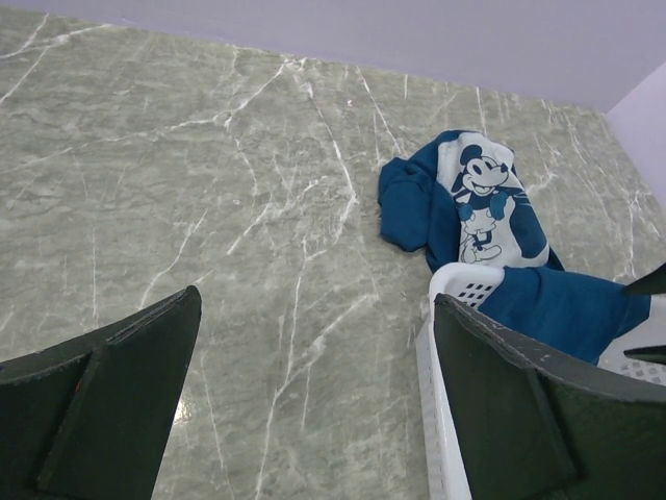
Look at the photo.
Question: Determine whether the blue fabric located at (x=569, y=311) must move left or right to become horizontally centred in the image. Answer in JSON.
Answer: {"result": "left"}

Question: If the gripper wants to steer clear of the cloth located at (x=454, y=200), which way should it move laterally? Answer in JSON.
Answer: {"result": "left"}

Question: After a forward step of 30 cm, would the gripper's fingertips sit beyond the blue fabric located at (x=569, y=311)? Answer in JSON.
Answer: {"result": true}

